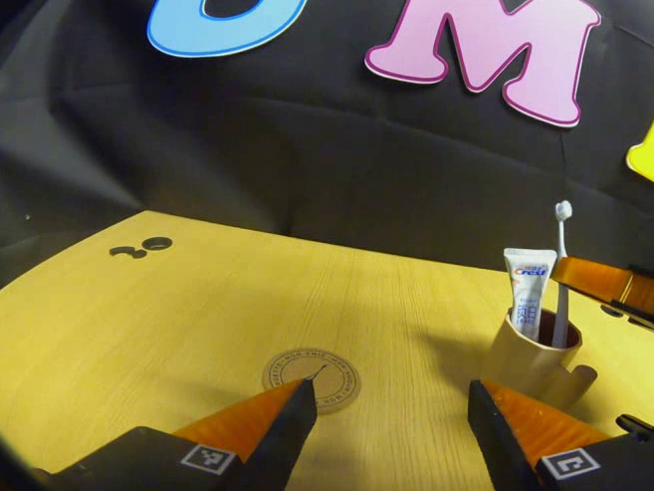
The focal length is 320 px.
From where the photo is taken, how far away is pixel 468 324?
0.372 metres

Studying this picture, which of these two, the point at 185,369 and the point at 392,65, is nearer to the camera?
the point at 185,369

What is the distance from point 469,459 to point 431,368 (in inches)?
4.88

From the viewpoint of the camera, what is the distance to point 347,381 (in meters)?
0.271

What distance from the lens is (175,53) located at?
1.252 ft

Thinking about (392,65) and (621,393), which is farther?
(392,65)

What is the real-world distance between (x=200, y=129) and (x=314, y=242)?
30.2 cm

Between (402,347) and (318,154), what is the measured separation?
339 millimetres

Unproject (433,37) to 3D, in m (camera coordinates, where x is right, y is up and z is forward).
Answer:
(0.130, 0.341, 0.346)

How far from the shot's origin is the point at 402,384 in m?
0.270

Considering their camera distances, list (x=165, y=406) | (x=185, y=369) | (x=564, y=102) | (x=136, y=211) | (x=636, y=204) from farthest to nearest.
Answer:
(x=136, y=211) → (x=636, y=204) → (x=564, y=102) → (x=185, y=369) → (x=165, y=406)

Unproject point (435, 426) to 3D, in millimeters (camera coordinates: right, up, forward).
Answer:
(83, -177, 220)

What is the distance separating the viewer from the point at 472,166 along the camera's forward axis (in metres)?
0.445

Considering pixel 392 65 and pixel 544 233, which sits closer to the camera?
pixel 392 65

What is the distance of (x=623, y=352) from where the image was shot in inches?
11.85

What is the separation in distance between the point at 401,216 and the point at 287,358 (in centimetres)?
33.0

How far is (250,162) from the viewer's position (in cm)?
50.4

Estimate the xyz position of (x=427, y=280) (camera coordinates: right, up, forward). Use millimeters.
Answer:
(156, -63, 479)

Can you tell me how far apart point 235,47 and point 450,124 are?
1.169 feet

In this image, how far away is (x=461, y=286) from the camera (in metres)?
0.470

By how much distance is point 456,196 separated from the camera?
0.477m

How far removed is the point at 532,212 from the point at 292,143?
419 millimetres

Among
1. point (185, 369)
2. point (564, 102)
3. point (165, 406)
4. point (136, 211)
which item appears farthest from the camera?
point (136, 211)
